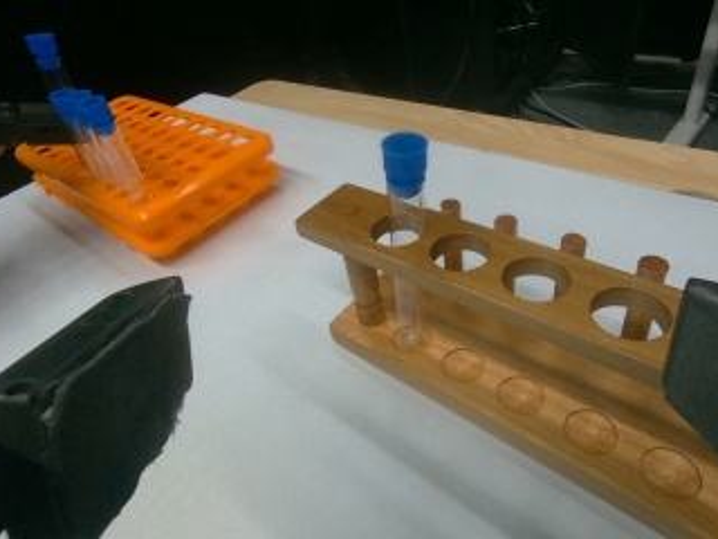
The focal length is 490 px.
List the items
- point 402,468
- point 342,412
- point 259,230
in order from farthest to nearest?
point 259,230, point 342,412, point 402,468

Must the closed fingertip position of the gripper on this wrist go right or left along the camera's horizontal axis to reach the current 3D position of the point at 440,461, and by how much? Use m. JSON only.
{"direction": "right", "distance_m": 0.023}

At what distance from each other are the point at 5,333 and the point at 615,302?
36.8 cm

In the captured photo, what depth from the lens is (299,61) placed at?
5.310ft

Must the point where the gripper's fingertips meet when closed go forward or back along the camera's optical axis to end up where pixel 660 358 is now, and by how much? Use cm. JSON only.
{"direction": "forward", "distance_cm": 2.1}

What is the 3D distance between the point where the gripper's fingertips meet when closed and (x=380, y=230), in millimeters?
99

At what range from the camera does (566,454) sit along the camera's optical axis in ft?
0.614

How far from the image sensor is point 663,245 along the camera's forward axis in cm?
28.0

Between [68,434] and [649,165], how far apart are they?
0.424 m

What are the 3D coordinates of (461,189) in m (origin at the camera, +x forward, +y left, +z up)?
(0.361, -0.076, 0.059)

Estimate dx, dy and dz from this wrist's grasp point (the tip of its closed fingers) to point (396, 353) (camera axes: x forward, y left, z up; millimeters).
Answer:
(128, -6, -35)

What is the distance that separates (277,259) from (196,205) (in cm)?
8.2

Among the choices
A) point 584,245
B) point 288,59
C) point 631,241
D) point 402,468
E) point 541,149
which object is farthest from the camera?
point 288,59

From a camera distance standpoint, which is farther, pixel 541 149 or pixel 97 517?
pixel 541 149

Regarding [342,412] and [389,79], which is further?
[389,79]

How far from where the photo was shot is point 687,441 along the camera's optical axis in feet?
0.597

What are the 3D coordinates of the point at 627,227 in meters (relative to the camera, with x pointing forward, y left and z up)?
(0.296, -0.167, 0.026)

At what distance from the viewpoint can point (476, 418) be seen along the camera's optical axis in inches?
8.40

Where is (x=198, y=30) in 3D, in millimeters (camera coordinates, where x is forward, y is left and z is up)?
(1286, 419, 627)

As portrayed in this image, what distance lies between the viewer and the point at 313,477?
216mm

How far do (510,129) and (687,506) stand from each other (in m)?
0.362

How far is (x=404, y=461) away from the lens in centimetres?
21.3

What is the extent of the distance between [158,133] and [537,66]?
1.754 meters

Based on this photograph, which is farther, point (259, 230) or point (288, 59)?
point (288, 59)

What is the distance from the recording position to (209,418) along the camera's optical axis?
25.0cm

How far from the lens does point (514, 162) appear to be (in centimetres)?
37.4

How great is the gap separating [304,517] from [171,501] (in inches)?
2.50
